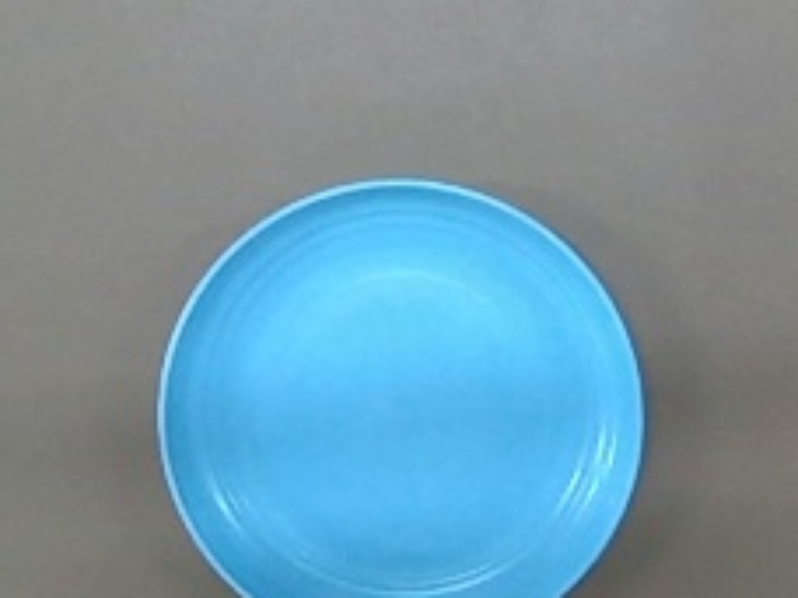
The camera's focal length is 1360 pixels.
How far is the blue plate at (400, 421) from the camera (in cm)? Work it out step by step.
True size ≈ 19.7 cm
Edge pixels: (231, 248), (570, 587)
Apparent size = √((570 − 231)² + (587 − 248)²) = 479 px
Depth = focal length × true size ÷ apparent size = 1360 × 19.7 ÷ 479 = 55.9 cm
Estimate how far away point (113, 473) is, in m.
0.581
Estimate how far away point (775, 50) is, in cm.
56.0
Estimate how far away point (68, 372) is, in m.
0.577
